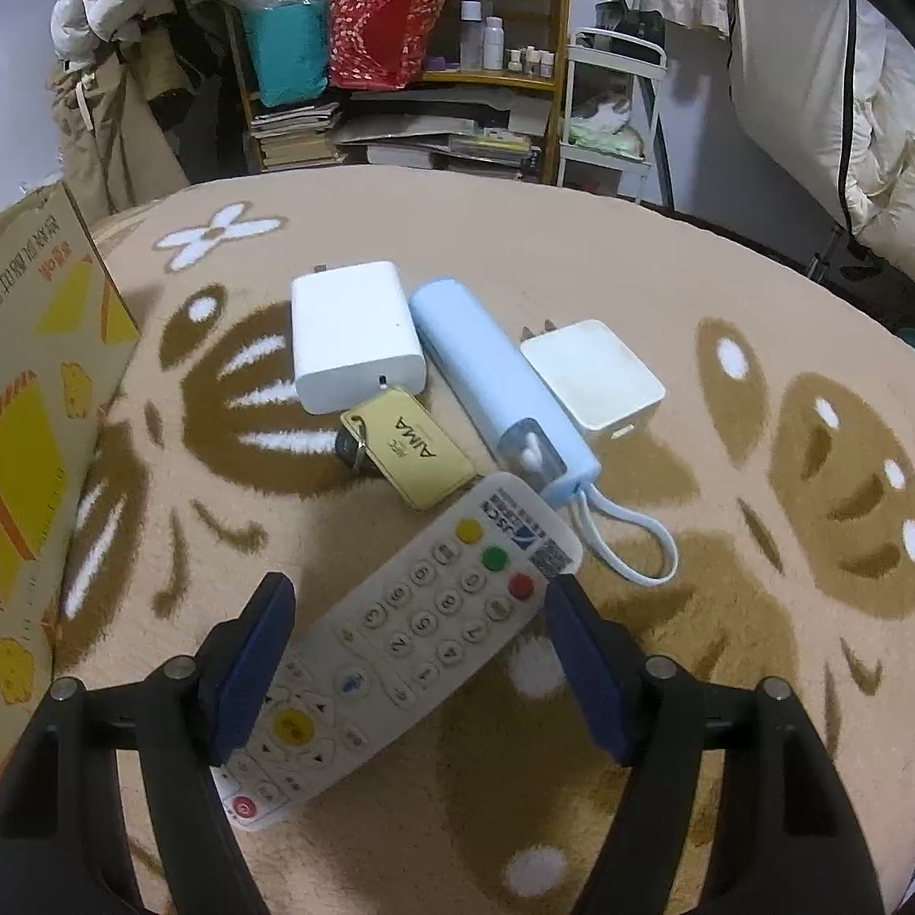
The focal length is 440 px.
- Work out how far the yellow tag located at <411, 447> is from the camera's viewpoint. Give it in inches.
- The depth is 6.2 inches.
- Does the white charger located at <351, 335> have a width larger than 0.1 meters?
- no
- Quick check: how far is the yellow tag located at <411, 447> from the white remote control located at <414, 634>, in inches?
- Estimated: 2.7 inches.
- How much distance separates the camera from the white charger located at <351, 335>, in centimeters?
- It's roughly 16.1 centimeters from the lens.
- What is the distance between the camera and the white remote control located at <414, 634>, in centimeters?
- Around 11.7 centimeters.
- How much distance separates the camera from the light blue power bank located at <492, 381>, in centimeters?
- The camera is 15.1 centimeters from the light blue power bank located at <492, 381>.
